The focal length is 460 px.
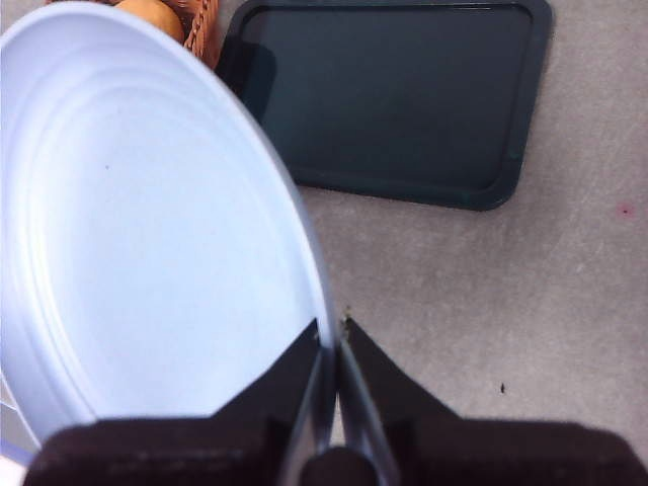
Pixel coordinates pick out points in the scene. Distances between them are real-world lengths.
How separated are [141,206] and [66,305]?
68mm

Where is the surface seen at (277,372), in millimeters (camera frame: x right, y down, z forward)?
(-11, 27, 96)

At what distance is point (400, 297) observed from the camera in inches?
12.55

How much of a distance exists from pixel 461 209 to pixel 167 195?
0.216 m

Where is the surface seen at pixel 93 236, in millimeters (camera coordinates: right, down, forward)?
(-98, -2, 188)

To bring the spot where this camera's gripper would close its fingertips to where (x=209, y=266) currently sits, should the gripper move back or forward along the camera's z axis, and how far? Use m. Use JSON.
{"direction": "forward", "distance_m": 0.038}

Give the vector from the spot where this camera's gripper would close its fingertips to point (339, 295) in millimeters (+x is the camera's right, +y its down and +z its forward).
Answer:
(5, 10, 210)

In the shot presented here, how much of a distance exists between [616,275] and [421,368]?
0.434 ft

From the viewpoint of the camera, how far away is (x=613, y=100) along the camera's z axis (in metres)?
0.303

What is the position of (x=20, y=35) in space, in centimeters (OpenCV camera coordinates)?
(-10.1, -6.7, 14.8)

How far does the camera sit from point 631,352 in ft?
0.882

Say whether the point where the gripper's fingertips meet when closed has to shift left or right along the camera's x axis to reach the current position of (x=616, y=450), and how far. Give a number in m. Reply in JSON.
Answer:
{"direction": "right", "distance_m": 0.033}

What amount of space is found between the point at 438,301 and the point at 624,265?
113 mm

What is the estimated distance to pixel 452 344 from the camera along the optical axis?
11.85 inches

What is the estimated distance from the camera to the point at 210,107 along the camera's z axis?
0.137 meters

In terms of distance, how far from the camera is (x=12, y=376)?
0.650 feet

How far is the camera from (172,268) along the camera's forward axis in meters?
0.171

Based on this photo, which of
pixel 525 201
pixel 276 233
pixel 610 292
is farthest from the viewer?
pixel 525 201

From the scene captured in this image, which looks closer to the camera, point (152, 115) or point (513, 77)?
point (152, 115)

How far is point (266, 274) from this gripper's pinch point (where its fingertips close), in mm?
37

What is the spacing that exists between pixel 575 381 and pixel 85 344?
0.876ft

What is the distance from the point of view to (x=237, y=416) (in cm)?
7.9

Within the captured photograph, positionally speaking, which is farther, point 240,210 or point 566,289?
point 566,289

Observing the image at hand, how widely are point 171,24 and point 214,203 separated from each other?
0.967 ft

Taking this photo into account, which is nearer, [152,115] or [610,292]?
[152,115]

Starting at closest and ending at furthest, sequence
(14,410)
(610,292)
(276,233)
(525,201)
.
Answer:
(276,233), (610,292), (525,201), (14,410)

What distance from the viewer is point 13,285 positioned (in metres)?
0.202
